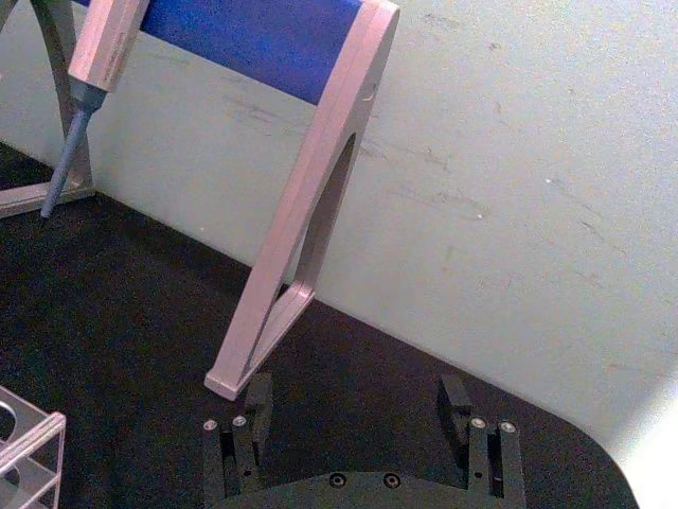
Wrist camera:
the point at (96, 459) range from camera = 0.233 m.
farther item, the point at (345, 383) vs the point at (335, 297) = The point at (335, 297).
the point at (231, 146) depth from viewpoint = 0.427 m.
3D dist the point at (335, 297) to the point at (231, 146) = 0.190 m.
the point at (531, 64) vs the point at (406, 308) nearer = The point at (531, 64).
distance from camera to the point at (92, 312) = 0.323 m.
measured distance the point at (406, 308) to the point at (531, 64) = 0.246 m.
